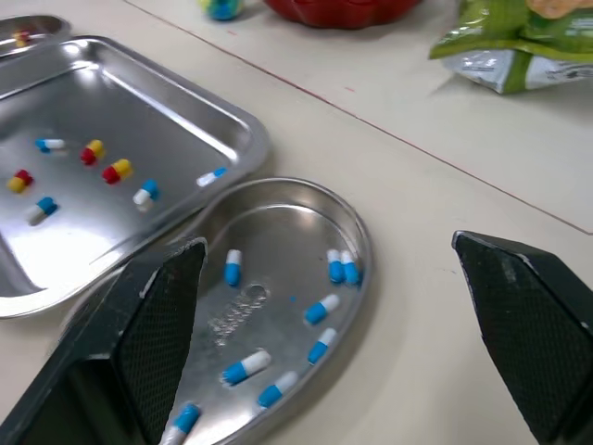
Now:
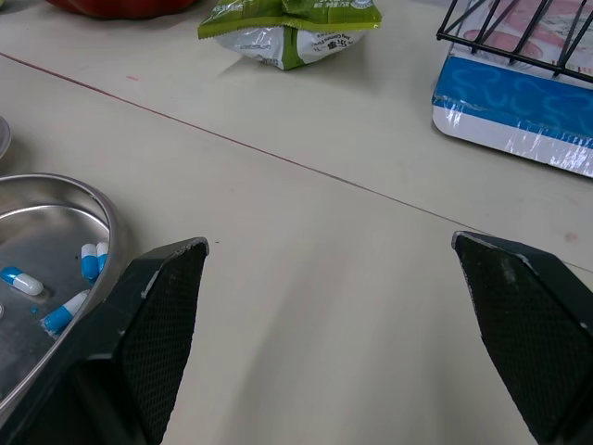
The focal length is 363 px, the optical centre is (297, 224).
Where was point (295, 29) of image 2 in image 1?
[530, 54]
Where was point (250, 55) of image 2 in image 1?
[469, 76]
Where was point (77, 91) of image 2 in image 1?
[303, 98]
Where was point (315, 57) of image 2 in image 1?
[544, 84]
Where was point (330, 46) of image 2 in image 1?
[569, 76]
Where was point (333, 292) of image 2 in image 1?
hidden
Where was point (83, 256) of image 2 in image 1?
[332, 260]
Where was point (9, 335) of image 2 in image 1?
[275, 317]
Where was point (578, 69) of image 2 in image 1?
out of view
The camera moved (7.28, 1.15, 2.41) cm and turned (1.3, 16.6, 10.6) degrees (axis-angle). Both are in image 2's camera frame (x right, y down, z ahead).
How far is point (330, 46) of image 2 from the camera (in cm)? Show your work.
Same point in image 1: (569, 76)
Lens distortion: too large to triangulate
Depth ≈ 30.8 cm
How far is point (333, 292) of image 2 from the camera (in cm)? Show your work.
Same point in image 1: hidden, so can't triangulate
Depth ≈ 18.5 cm
